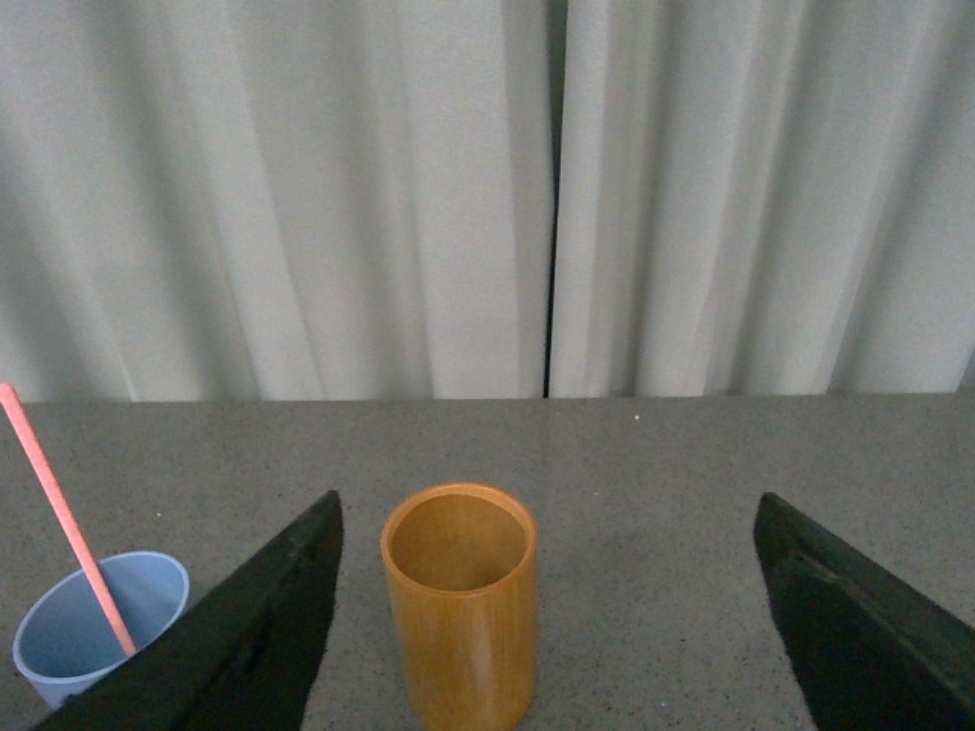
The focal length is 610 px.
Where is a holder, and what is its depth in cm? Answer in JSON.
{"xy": [459, 602], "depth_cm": 28.4}
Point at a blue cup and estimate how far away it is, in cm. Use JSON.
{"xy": [96, 617], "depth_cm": 34.1}
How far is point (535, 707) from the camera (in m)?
0.359
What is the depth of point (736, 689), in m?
0.365
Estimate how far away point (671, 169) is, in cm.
56.9
